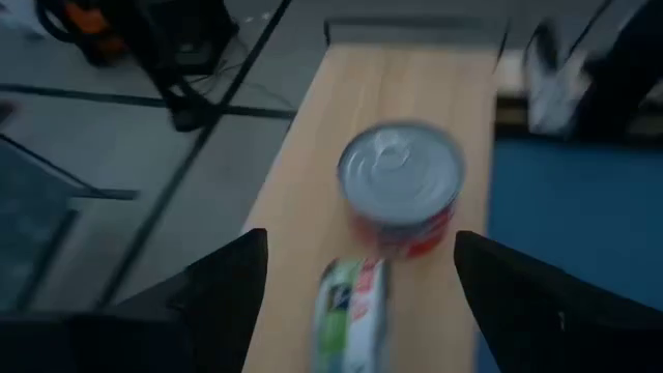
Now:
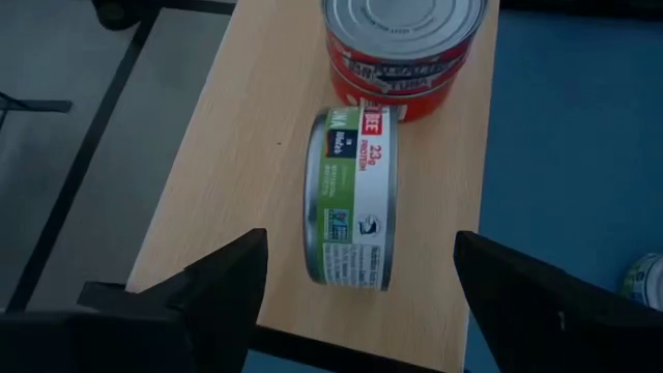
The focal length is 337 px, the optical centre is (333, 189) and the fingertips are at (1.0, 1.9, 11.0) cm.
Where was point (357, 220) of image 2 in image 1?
[346, 365]
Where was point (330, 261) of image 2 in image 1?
out of view
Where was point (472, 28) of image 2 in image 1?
[452, 196]
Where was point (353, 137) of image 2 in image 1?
[348, 294]
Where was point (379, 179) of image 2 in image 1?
[364, 332]
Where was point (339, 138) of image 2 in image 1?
[339, 292]
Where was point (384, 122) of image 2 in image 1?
[375, 279]
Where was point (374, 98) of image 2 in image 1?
[380, 241]
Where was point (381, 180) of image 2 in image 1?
[366, 332]
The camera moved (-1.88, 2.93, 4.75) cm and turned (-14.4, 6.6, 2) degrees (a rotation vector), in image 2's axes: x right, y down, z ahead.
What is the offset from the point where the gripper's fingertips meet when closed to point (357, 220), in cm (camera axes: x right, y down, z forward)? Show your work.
Match in image 1: (346, 365)
Lens distortion: small
Without the rotation = (346, 365) rotated by (14.4, -6.6, -2) degrees = (312, 268)
Shift in y = 268 - 220 = 48 px
Pixels from centre = 268 - 189 = 79 px
Depth = (focal length * move down - pixels from centre * move ahead) / shift = (337 * 2.93 - 79 * 4.75) / 48 = (987.41 - 375.25) / 48 = 612.16 / 48 = 12.8 cm
Right of the camera = (x - centre x) * depth / focal length = (357 - 333) * 12.8 / 337 = 0.9 cm
Down from the camera = (y - centre y) * depth / focal length = (220 - 189) * 12.8 / 337 = 1.2 cm
From the fingertips = (right, down, depth) - fingertips = (0.9, 1.2, 12.8) - (1.0, 1.9, 11.0) = (-0.1, -0.7, 1.8) cm
Is that point where the fingertips would close? no
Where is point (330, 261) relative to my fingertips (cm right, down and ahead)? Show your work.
Match in image 1: out of view, so can't triangulate
Depth ~ 13.1 cm
Right of the camera = (x - centre x) * depth / focal length = (330 - 333) * 13.1 / 337 = -0.1 cm
Down from the camera = (y - centre y) * depth / focal length = (261 - 189) * 13.1 / 337 = 2.8 cm
From the fingertips = (right, down, depth) - fingertips = (-0.1, 2.8, 13.1) - (1.0, 1.9, 11.0) = (-1.1, 0.9, 2.1) cm
Is that point where the fingertips would close? no
